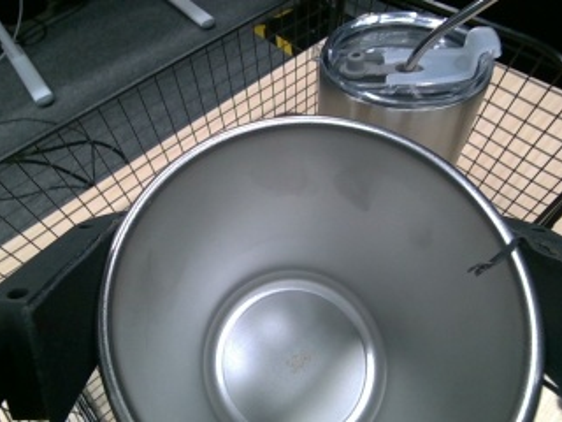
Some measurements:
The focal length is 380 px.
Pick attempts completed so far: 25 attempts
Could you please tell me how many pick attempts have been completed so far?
So far, 25 pick attempts have been completed.
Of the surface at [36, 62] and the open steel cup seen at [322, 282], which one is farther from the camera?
The surface at [36, 62]
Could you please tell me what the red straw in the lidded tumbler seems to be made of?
The straw is silver, apparently metal.
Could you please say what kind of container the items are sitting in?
A black wire mesh basket.
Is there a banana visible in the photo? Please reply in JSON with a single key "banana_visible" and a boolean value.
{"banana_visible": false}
